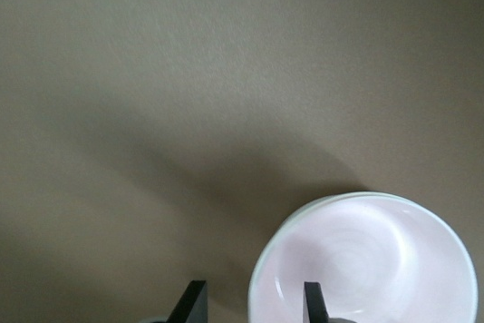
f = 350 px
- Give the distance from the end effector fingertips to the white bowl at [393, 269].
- 4.0 in.
